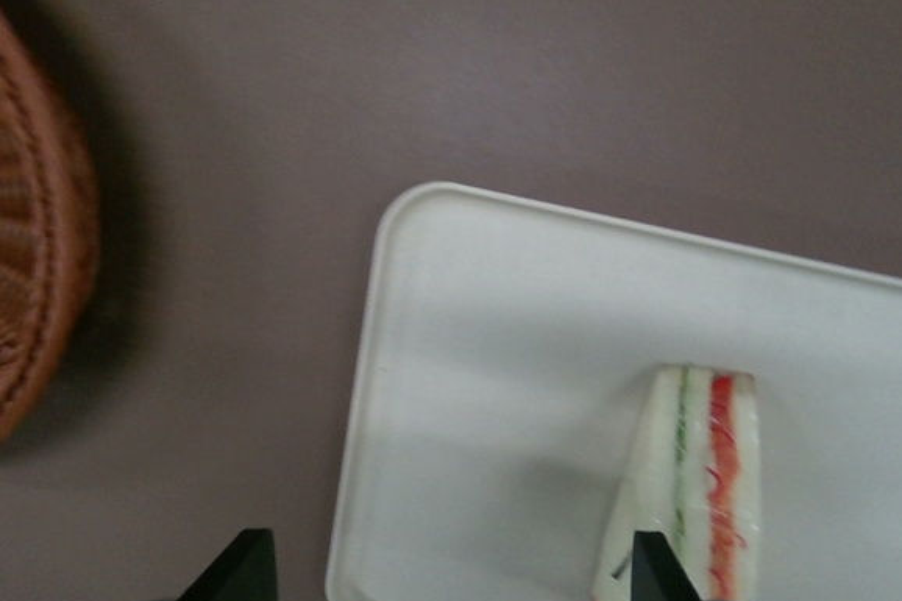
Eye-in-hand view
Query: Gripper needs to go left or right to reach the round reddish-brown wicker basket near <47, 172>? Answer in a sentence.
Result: Measured against the claw, the round reddish-brown wicker basket near <47, 172> lies left.
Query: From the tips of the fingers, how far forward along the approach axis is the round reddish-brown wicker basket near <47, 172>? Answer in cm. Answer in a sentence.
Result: Looking down the gripper's axis, the fingertips are behind the round reddish-brown wicker basket near <47, 172> by 11.7 centimetres.
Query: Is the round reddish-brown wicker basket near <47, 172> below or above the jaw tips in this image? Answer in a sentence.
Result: The round reddish-brown wicker basket near <47, 172> appears above the jaw tips in the image.
